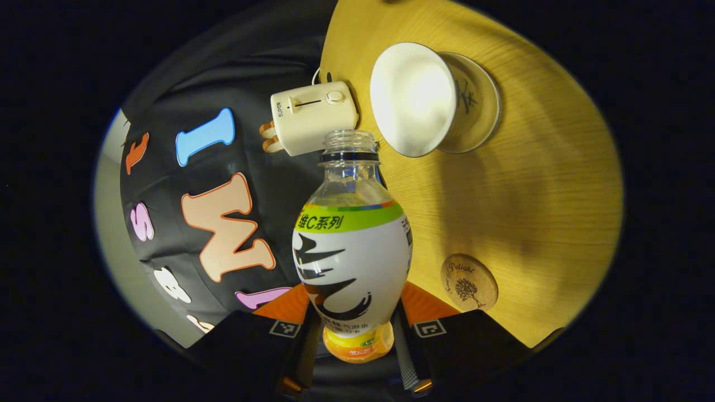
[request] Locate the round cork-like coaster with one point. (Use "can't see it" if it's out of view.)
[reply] x=469, y=281
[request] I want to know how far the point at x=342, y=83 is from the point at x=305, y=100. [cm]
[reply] 9.6 cm
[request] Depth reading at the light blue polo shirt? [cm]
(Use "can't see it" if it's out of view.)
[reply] can't see it
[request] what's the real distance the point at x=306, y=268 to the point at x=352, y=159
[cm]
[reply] 6.3 cm
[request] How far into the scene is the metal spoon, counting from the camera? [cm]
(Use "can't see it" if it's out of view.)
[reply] can't see it
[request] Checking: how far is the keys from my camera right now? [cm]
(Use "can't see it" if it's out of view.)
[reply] can't see it
